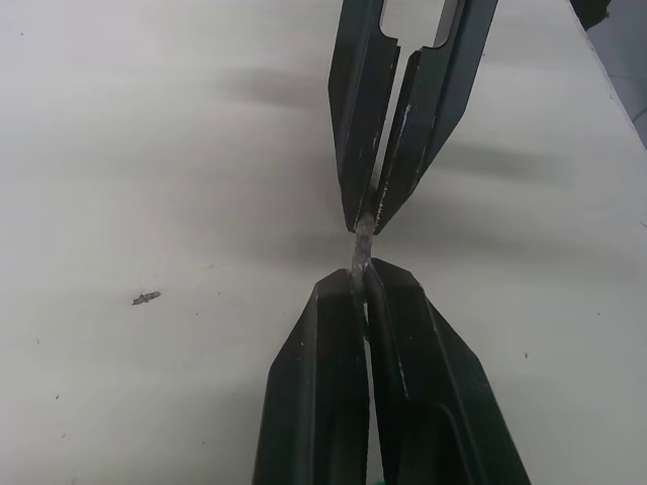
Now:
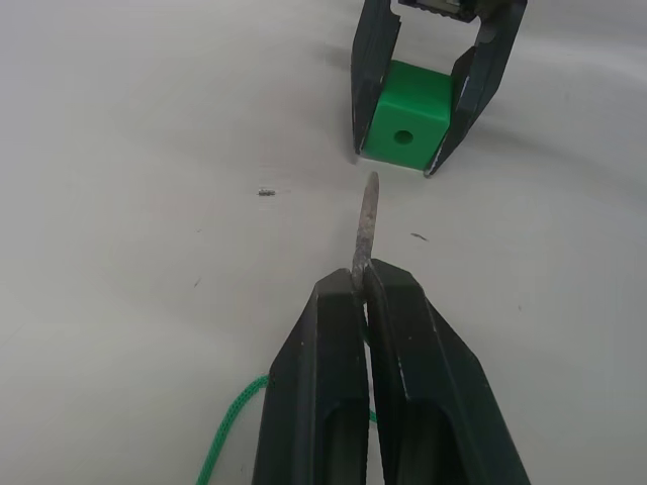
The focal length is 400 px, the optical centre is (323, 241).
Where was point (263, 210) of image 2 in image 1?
[149, 322]
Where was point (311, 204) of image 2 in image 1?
[216, 290]
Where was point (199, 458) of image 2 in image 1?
out of view
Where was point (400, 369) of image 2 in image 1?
on the gripper
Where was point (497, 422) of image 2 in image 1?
on the gripper
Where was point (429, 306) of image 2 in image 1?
on the gripper
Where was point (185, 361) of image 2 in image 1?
out of view
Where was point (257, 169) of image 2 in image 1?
[126, 260]
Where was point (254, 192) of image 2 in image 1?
[129, 297]
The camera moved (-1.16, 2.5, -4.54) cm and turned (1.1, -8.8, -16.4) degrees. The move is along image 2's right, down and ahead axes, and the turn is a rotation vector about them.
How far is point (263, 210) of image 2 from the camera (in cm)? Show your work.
Same point in image 1: (149, 322)
Lens distortion: small
Corrected for the turn = (149, 322) rotated by (-1.1, 8.8, 16.4) degrees = (201, 284)
Shift in y = 284 - 210 = 74 px
Pixels from centre = 284 - 241 = 43 px
Depth = (focal length × move down - pixels from centre × move ahead) / shift = (400 × 2.5 - 43 × (-4.54)) / 74 = (1000 - (-195.22)) / 74 = 1195.22 / 74 = 16.2 cm
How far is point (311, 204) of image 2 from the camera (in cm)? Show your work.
Same point in image 1: (216, 290)
Lens distortion: small
Corrected for the turn = (216, 290) rotated by (-1.1, 8.8, 16.4) degrees = (269, 273)
Shift in y = 273 - 204 = 69 px
Pixels from centre = 273 - 241 = 32 px
Depth = (focal length × move down - pixels from centre × move ahead) / shift = (400 × 2.5 - 32 × (-4.54)) / 69 = (1000 - (-145.28)) / 69 = 1145.28 / 69 = 16.6 cm
